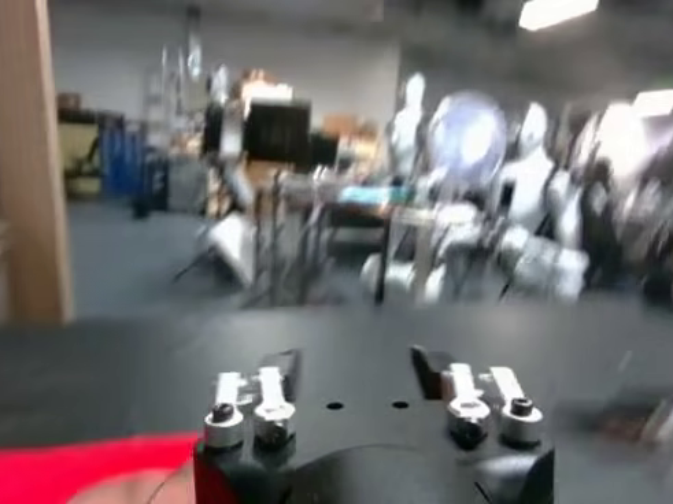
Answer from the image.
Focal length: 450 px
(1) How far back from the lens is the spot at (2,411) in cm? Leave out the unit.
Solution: 38.3
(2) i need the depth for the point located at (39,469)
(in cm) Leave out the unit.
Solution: 32.1
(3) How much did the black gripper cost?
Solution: Can't tell from the photo.
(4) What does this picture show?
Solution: A black gripper with metal linkages is in front of a dark surface with something bright red at the lower left, and a blurry, cluttered workshop with white humanoid figures is in the background.
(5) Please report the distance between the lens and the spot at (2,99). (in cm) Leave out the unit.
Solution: 104.9
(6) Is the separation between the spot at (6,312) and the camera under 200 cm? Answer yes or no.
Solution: Yes
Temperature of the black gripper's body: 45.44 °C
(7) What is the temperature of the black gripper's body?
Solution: The black gripper's body is at 45.44 °C.
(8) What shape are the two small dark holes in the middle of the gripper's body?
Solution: Round
